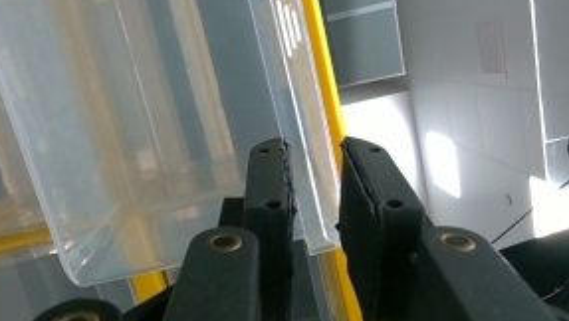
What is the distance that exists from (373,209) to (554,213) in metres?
2.369

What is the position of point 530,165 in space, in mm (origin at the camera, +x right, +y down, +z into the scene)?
(1422, 27, 2506)

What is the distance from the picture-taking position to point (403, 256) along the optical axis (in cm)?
7.8

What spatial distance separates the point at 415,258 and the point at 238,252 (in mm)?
31

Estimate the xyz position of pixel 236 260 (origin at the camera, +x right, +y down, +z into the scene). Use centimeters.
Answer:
(-0.7, 1.5, 6.7)

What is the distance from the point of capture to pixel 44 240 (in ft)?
0.654

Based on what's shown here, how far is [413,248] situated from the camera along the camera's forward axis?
0.253ft

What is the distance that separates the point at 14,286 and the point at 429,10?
3.037m

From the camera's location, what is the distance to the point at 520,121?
245.4 cm

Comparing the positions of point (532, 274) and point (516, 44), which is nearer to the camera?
point (532, 274)

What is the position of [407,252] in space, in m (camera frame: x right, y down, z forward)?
(0.022, 0.016, 0.077)

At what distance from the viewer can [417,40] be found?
3060 millimetres

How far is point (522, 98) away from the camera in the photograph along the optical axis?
2388mm

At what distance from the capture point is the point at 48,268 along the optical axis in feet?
0.676

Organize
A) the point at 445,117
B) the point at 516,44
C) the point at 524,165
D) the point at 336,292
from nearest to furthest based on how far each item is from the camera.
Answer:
the point at 336,292
the point at 516,44
the point at 524,165
the point at 445,117

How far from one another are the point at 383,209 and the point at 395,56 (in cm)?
247.0

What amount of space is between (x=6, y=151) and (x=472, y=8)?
274.0 cm

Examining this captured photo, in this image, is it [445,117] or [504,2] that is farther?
[445,117]

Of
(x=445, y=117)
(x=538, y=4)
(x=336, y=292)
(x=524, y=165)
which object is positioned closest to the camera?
(x=336, y=292)

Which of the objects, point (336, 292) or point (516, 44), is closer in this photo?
point (336, 292)

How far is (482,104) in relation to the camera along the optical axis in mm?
2681

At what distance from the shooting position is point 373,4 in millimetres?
2273

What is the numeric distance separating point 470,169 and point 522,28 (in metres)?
1.071
